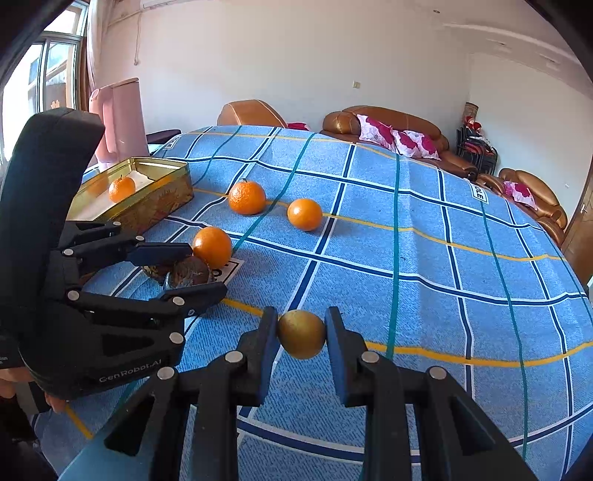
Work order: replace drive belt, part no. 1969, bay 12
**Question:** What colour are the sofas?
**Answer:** Brown.

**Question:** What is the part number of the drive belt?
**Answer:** The drive belt's part number is 1969.

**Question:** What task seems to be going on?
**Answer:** The gripper seems to be picking up and moving round fruit on the table.

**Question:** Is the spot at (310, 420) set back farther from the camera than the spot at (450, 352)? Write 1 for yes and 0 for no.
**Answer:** 0

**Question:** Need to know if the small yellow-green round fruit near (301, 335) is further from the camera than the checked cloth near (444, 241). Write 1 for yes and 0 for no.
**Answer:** 0

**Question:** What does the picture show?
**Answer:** Black gripper jaws hold a small round fruit over a table with a checked cloth, with several orange fruits, a box and a pink jug on it and brown sofas behind.

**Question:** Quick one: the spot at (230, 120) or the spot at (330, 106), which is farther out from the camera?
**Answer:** The spot at (330, 106) is farther.

